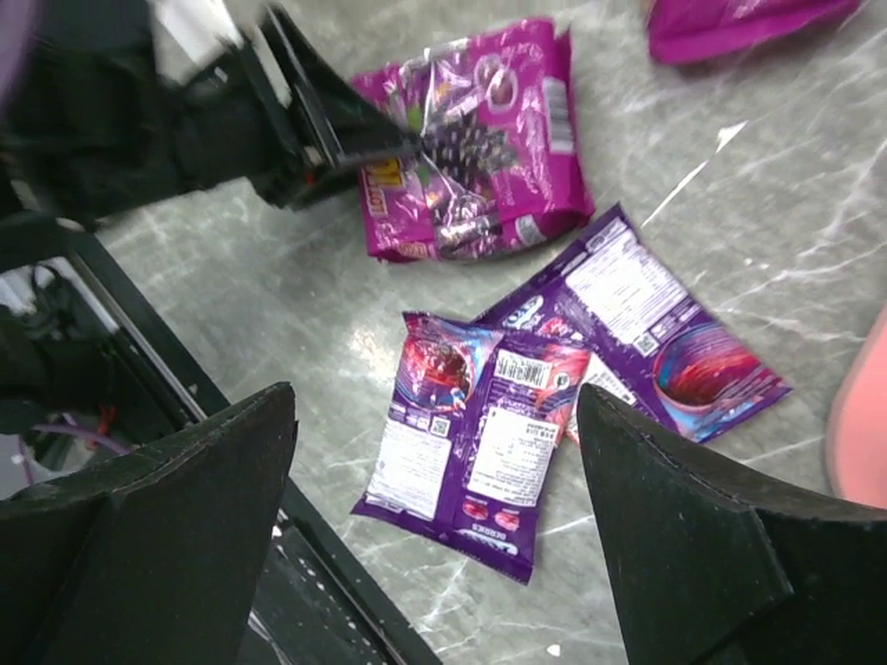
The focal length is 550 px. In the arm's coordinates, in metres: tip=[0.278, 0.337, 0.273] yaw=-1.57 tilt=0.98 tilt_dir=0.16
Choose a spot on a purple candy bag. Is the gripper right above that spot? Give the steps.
Purple candy bag: pixel (485, 395)
Going straight down, the gripper lands at: (528, 385)
Error right in the picture ≈ -0.030 m
Error up in the picture ≈ -0.007 m
Picture right, in the arm's axes = (cos(yaw), sin(yaw)) = (cos(-1.57), sin(-1.57)) = (0.001, -1.000)
Picture up, in the arm's axes = (-sin(yaw), cos(yaw)) = (1.000, 0.001)
Move = error right · picture right + error up · picture up = -0.030 · (0.001, -1.000) + (-0.007) · (1.000, 0.001) = (-0.007, 0.030) m
New position = tip + move = (0.278, 0.337) + (-0.007, 0.030) = (0.271, 0.367) m
Length of the move = √((-0.007)² + 0.030²) = 0.031 m
Lined up (within 0.02 m)? 0.031 ≥ 0.02, so no
